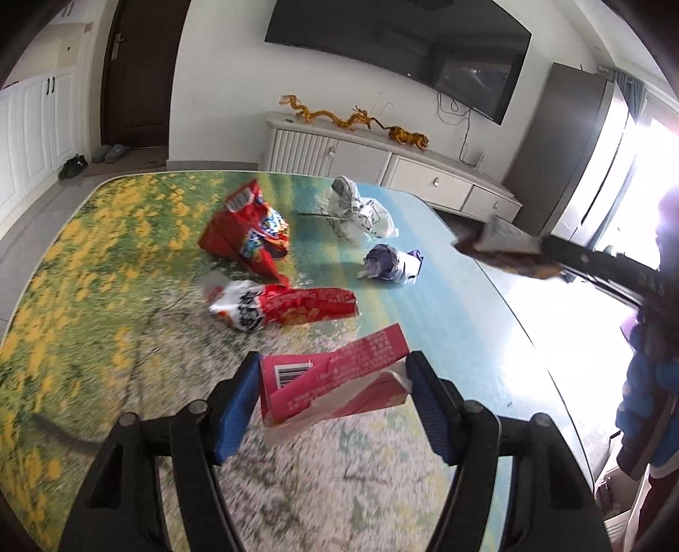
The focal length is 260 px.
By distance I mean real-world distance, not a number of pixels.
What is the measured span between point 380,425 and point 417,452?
34 mm

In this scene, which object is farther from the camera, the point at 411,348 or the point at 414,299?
the point at 414,299

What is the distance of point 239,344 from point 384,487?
0.138 m

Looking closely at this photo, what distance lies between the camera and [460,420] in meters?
0.066

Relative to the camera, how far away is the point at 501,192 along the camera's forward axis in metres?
1.505

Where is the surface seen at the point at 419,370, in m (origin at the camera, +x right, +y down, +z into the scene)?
(0.031, 0.031, 0.091)

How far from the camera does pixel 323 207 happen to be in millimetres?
347

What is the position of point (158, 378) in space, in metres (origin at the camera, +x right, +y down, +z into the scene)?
(-0.118, 0.061, 0.135)

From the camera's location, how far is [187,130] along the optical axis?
3.564 feet

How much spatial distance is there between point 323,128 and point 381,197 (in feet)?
2.894

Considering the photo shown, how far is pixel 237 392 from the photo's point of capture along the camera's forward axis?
80 millimetres

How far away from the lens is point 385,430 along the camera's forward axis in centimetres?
15.4

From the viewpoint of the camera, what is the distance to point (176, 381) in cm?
13.9

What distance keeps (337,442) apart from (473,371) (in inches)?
5.65

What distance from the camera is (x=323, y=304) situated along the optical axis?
18.7cm

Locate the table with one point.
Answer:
(106, 263)

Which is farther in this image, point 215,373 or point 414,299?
point 414,299

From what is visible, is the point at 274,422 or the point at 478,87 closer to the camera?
the point at 274,422
